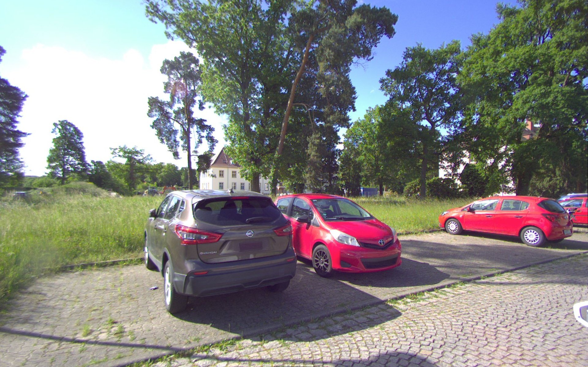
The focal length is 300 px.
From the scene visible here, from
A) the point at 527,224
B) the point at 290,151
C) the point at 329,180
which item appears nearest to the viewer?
the point at 527,224

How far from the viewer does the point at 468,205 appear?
428 inches

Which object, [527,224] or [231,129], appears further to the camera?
[231,129]

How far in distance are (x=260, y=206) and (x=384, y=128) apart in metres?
29.4

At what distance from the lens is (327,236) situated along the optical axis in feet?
18.1

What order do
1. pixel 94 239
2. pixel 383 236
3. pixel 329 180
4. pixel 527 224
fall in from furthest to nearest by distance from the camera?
pixel 329 180 → pixel 527 224 → pixel 94 239 → pixel 383 236

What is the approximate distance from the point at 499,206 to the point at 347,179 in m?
47.6

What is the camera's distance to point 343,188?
57.5 metres

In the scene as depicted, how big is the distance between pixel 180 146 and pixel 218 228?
46392mm

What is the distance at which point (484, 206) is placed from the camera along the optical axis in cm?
1066

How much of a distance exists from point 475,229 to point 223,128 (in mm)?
28251

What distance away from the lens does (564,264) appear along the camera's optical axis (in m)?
6.46

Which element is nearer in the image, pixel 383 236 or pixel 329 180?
pixel 383 236

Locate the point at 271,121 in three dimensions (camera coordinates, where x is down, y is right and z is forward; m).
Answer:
(-6.11, -2.43, 29.70)

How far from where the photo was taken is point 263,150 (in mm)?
30986

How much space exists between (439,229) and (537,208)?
10.8 feet

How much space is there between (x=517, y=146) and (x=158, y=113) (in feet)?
153

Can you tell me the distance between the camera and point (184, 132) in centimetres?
4405

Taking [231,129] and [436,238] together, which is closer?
[436,238]

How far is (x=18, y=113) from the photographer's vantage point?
37531mm

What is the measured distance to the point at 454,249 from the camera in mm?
8048

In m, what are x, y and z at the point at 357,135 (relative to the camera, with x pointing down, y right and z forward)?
(-9.41, 12.06, 59.26)

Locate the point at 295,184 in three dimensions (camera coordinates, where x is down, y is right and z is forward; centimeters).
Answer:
(-17, -3, 5770)
